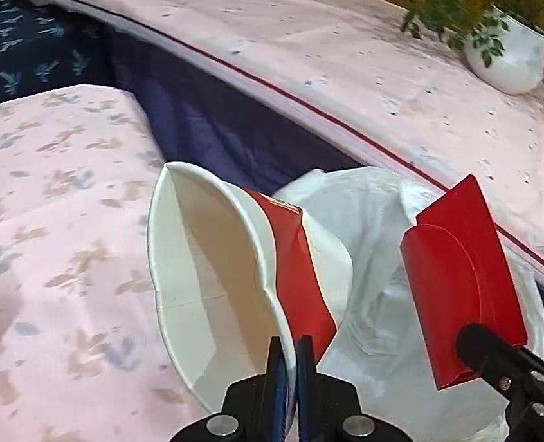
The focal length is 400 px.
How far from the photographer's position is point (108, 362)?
21.0 cm

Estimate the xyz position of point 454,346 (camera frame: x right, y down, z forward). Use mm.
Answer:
(87, 59, 167)

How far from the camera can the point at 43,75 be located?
0.636m

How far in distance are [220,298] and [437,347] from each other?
0.111 metres

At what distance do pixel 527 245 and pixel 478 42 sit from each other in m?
0.436

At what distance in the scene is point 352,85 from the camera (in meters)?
0.427

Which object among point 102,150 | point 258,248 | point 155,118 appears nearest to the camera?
point 258,248

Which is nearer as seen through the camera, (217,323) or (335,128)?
(217,323)

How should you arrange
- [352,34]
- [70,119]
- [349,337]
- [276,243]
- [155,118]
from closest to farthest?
[276,243], [70,119], [349,337], [352,34], [155,118]

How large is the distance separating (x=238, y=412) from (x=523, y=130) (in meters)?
0.598

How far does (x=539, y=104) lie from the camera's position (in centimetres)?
63.3

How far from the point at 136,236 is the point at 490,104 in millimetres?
551

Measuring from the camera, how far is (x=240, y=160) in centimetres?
73.3

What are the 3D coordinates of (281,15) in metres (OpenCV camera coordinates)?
(0.013, -0.350, 0.609)

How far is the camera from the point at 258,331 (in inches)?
5.50

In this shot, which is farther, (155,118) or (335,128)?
(155,118)

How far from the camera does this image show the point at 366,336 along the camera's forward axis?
474mm

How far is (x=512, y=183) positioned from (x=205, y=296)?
1.237ft

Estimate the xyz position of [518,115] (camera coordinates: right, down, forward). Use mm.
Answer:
(403, -181, 545)

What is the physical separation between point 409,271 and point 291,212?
9.0cm

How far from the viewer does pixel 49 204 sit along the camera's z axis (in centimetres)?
28.2

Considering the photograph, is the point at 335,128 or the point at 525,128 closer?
the point at 335,128

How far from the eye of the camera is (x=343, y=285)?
6.65 inches
